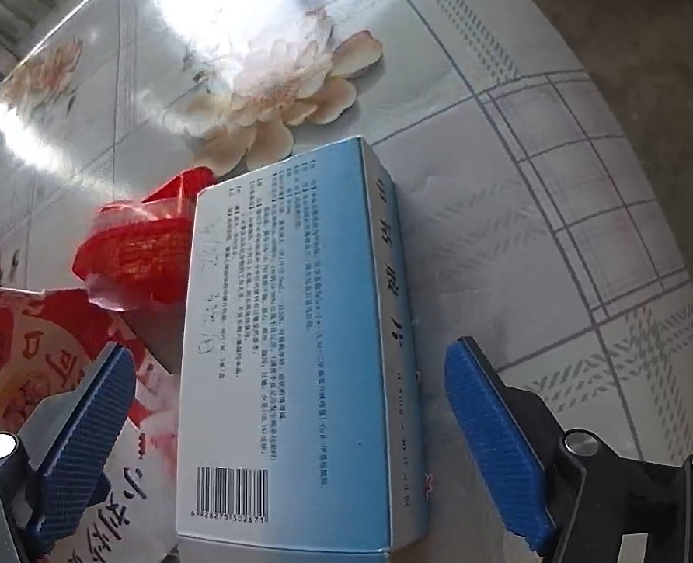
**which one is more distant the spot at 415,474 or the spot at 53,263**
The spot at 53,263.

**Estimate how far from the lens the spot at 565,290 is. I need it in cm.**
~14.5 cm.

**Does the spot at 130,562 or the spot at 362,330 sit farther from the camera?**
The spot at 130,562.

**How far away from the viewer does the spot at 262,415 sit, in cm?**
~13.4 cm.

